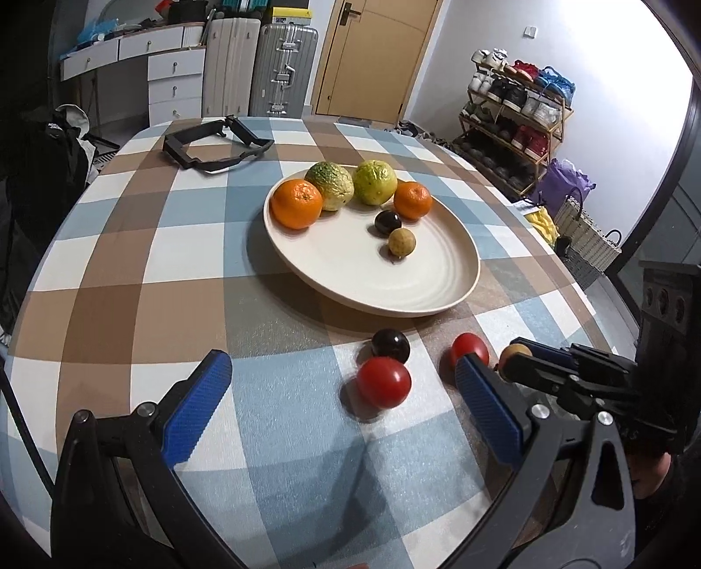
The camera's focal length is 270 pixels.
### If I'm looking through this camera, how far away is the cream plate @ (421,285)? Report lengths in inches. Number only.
8.6

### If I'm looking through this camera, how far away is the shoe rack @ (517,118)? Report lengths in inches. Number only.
47.9

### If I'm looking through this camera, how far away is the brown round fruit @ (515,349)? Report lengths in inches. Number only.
6.0

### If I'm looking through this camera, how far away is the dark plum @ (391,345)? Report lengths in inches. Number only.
6.0

